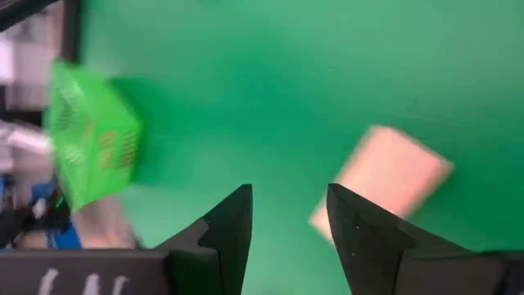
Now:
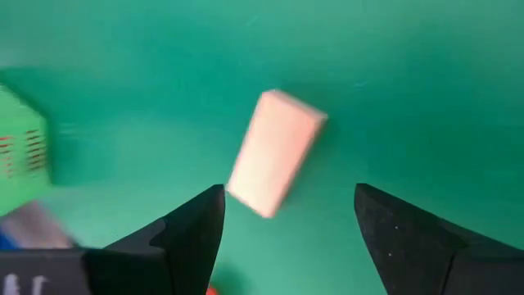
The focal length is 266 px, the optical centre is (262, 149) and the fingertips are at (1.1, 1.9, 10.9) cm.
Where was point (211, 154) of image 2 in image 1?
[297, 181]
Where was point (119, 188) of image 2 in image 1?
[191, 198]
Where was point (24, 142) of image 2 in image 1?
[122, 142]
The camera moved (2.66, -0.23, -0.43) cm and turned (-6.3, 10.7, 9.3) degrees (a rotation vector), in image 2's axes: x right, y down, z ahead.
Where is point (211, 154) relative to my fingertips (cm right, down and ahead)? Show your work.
In image 1: (297, 181)
Lens distortion: small
Without the rotation = (297, 181) rotated by (6.3, -10.7, -9.3) degrees = (249, 150)
Shift in x = 249 − 211 = 38 px
Pixels from centre = 249 − 262 = -13 px
Depth = (focal length × move right − pixels from centre × move ahead) / shift = (266 × 2.66 − (-13) × (-0.43)) / 38 = (707.56 − 5.59) / 38 = 701.97 / 38 = 18.5 cm
Right of the camera = (x − centre x) × depth / focal length = (211 − 262) × 18.5 / 266 = -3.5 cm
Down from the camera = (y − centre y) × depth / focal length = (154 − 149) × 18.5 / 266 = 0.3 cm
From the fingertips = (right, down, depth) − fingertips = (-3.5, 0.3, 18.5) − (1.1, 1.9, 10.9) = (-4.6, -1.6, 7.6) cm
If I closed now, would that point be between the fingertips? no
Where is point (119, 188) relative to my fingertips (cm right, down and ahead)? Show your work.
In image 1: (191, 198)
Lens distortion: small, but the shift is too small to rely on once the turn is undone
Depth ≈ 26.1 cm
Right of the camera ≈ -14.2 cm
Down from the camera ≈ 3.9 cm
From the fingertips = (right, down, depth) − fingertips = (-14.2, 3.9, 26.1) − (1.1, 1.9, 10.9) = (-15.3, 2.0, 15.2) cm
If I closed now, would that point be between the fingertips? no
